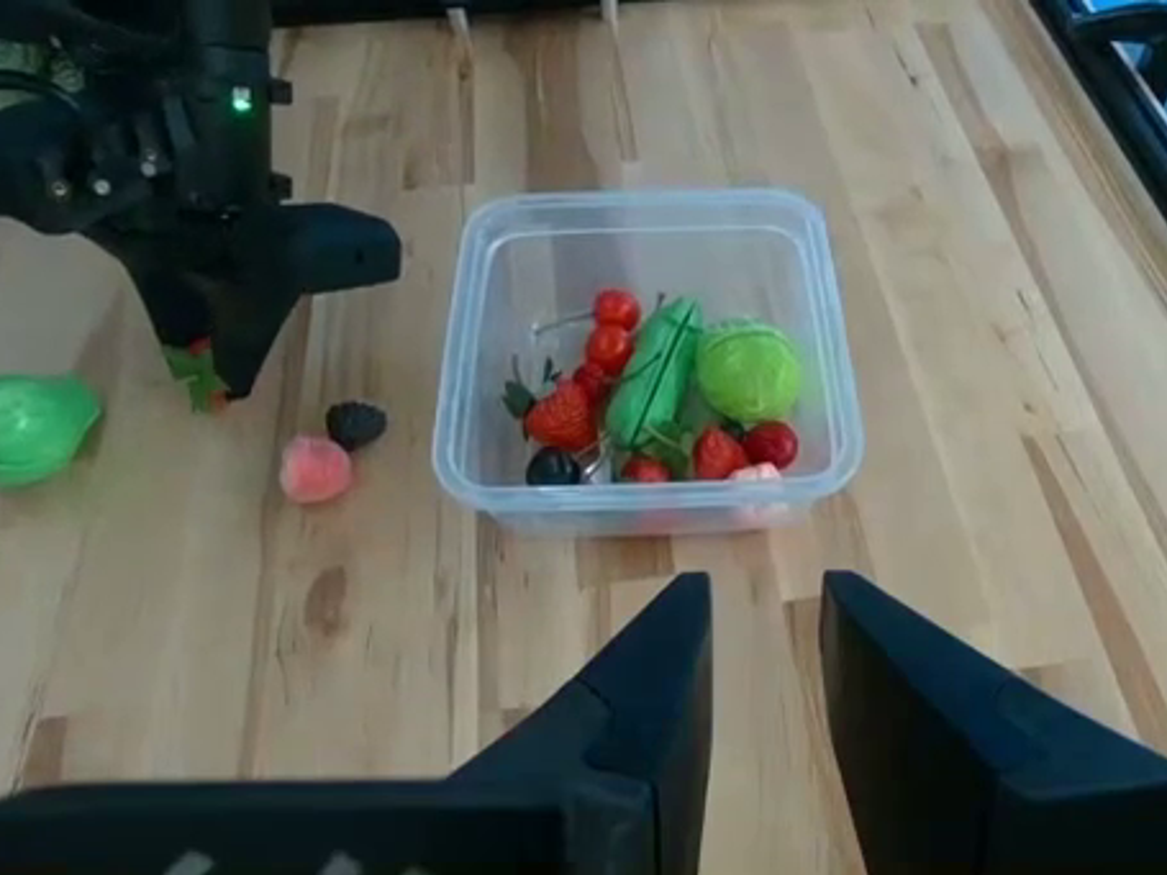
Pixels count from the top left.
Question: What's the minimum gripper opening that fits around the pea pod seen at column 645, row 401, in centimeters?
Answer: 3.0 centimeters

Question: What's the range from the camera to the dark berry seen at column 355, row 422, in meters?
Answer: 0.388 meters

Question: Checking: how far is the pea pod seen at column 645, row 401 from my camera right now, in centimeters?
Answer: 37.7 centimeters

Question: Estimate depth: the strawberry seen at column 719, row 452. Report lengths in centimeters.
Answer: 37.0 centimeters

